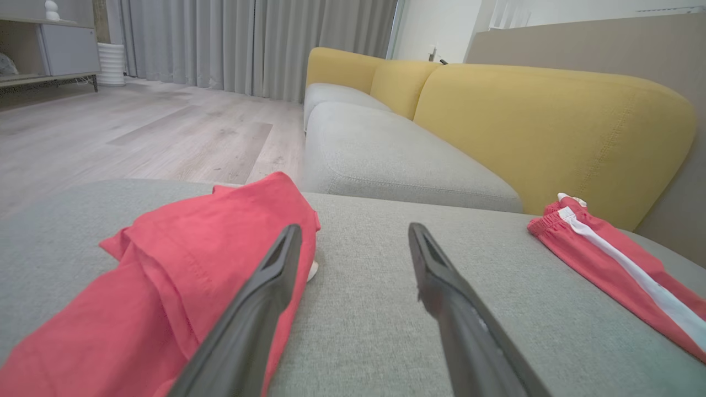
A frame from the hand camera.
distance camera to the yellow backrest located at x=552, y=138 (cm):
70.9
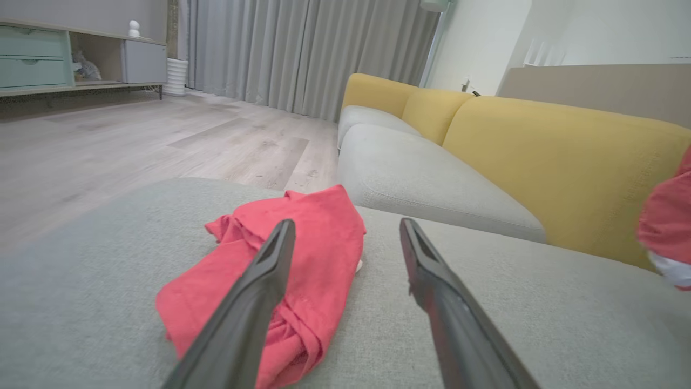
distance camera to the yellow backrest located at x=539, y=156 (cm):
86.7
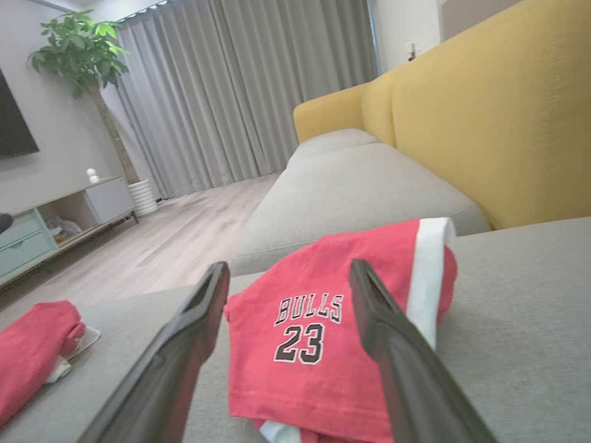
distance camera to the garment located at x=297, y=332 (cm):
22.5
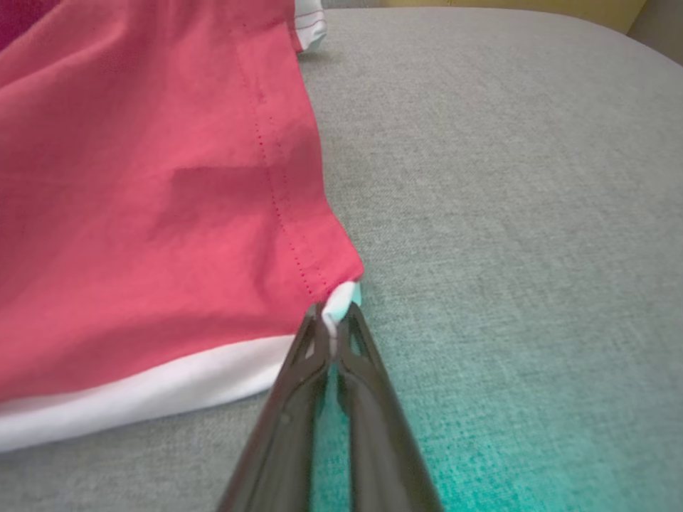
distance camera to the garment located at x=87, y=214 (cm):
10.1
